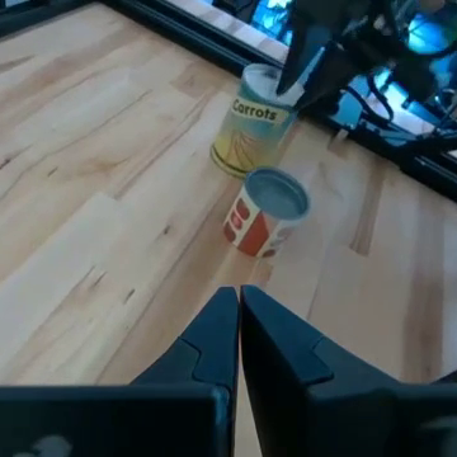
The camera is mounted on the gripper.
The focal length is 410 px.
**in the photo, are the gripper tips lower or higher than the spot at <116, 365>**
higher

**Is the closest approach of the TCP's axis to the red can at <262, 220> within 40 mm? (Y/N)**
N

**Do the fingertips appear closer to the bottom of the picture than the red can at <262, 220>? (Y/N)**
Y

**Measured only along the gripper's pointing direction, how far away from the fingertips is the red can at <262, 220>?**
0.24 m

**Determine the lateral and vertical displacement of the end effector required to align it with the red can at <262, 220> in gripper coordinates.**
right: 0.04 m and down: 0.05 m

